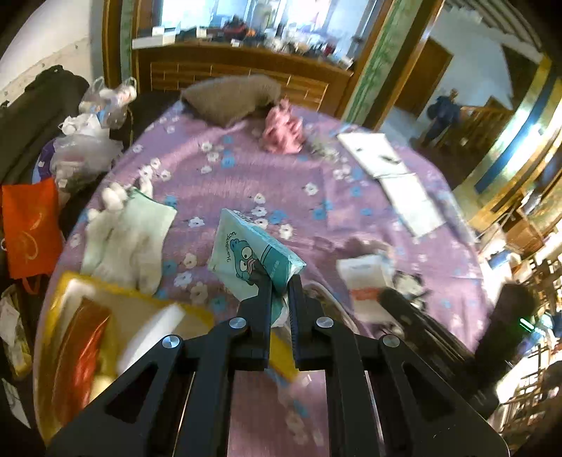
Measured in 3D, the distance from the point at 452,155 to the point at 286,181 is 131.7 inches.
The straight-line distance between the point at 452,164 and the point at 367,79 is 89.7 inches.
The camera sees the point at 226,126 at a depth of 16.0 inches.
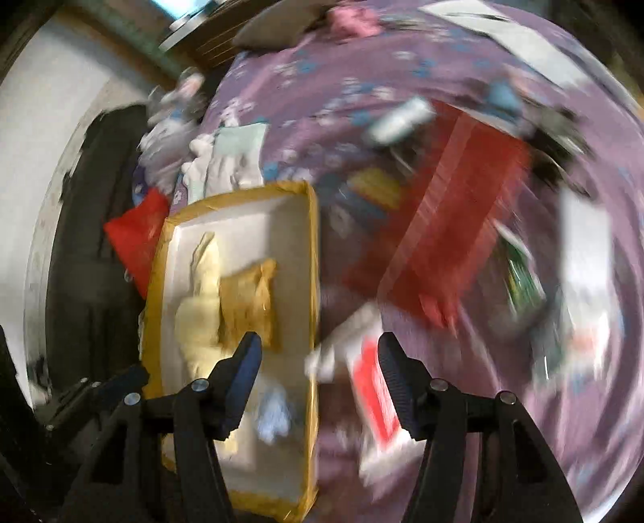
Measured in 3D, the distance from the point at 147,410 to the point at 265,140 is 11.9 inches.
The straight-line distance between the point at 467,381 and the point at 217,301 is 8.7 inches.
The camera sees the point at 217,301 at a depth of 8.4 inches.
